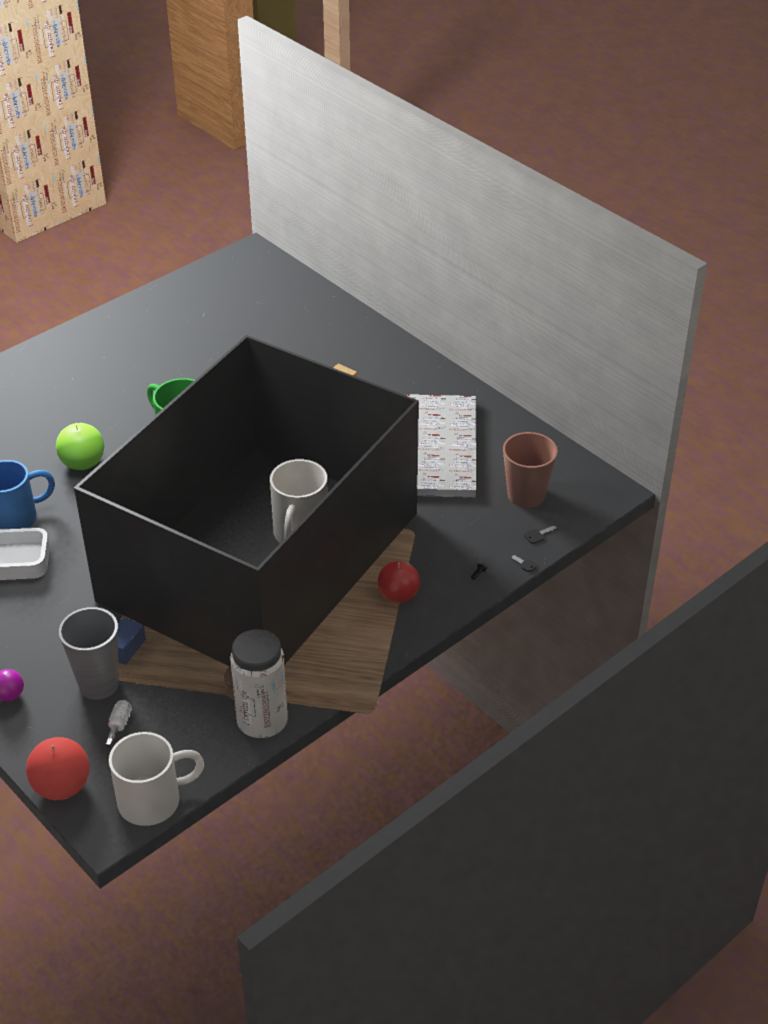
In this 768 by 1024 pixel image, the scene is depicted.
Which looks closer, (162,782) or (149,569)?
(162,782)

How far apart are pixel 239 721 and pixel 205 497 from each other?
0.463m

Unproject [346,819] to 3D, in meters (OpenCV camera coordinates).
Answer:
(-0.071, 0.580, 2.946)

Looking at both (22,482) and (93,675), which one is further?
(22,482)

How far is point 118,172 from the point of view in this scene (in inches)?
183.34

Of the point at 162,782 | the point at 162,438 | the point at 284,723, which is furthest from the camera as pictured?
the point at 162,438

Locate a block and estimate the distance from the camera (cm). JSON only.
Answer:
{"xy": [129, 639], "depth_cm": 214.0}

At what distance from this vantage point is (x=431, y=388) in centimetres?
259.6

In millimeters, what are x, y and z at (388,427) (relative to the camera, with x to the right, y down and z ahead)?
(7, -124, 2285)

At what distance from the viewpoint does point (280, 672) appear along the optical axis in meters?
1.989

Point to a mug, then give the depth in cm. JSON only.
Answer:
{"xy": [145, 764], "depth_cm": 199.2}

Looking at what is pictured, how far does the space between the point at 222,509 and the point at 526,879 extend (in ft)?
2.493

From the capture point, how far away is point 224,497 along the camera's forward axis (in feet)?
7.857

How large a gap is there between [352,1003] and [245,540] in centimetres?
77.2

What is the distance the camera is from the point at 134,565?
212.3cm

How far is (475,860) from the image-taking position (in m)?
1.805

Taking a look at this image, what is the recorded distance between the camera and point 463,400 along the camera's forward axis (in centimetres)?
254.9

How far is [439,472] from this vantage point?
241.9 cm

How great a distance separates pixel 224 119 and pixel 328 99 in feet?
7.313
